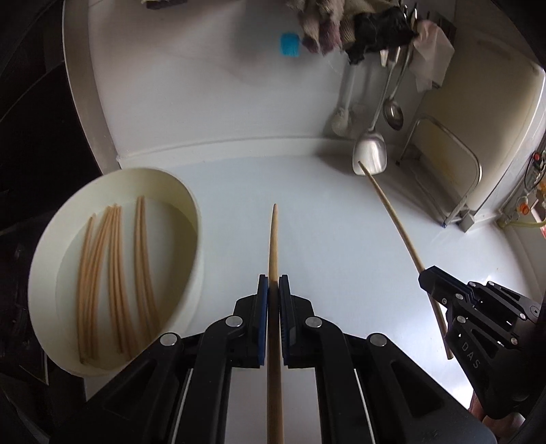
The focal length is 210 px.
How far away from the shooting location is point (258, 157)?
42.2 centimetres

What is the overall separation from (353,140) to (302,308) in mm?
451

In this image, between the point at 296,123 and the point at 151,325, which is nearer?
the point at 151,325

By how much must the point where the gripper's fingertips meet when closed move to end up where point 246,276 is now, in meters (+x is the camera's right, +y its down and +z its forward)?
(-0.033, 0.026, 0.131)

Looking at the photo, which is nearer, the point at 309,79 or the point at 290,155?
the point at 309,79

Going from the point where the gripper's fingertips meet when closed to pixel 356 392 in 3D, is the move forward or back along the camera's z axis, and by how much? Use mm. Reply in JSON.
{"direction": "back", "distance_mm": 90}

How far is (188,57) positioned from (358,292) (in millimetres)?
451

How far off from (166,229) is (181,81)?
0.258 metres

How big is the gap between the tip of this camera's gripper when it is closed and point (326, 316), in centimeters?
14.3

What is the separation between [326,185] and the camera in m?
0.381

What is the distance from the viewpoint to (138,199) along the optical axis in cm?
29.1

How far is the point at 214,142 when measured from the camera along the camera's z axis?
0.382 metres

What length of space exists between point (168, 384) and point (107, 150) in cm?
43.8

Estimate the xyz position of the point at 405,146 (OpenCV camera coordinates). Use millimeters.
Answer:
(334, -207, 421)

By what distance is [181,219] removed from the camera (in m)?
0.277

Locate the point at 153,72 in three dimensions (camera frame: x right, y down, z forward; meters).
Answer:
(-0.205, -0.269, 0.242)

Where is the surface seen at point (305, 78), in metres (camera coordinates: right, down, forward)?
(0.060, -0.278, 0.314)

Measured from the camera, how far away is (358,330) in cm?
22.4

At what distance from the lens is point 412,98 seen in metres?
0.350

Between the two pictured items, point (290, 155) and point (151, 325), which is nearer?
point (151, 325)

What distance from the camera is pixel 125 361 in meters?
0.151

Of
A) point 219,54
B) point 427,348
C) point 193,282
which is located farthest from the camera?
point 219,54

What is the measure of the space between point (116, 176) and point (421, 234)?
1.787 ft

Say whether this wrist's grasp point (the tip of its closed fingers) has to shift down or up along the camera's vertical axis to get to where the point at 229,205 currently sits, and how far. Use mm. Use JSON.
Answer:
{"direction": "up", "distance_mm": 71}

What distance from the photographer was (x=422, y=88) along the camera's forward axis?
10.75 inches

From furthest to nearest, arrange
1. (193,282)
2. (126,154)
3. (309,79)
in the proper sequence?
(126,154), (309,79), (193,282)

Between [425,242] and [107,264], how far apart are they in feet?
1.713
